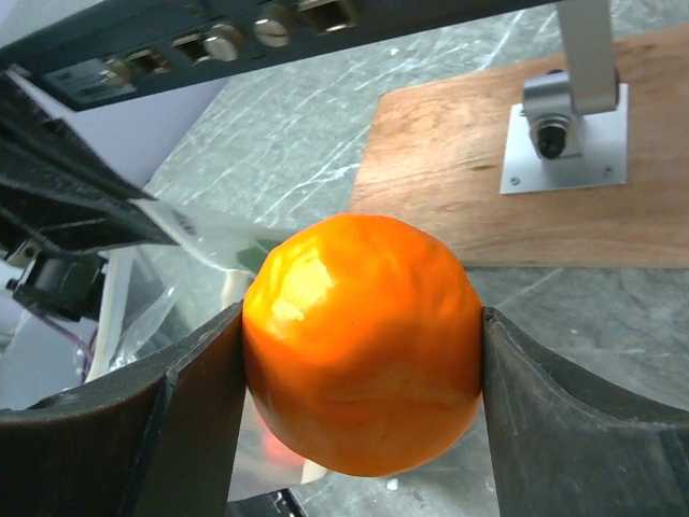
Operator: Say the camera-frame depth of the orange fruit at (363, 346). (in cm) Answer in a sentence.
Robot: The estimated depth of the orange fruit at (363, 346) from the camera is 11.5 cm.
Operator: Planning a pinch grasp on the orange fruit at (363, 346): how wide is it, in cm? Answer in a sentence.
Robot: A grasp on the orange fruit at (363, 346) requires a jaw opening of about 6.5 cm.
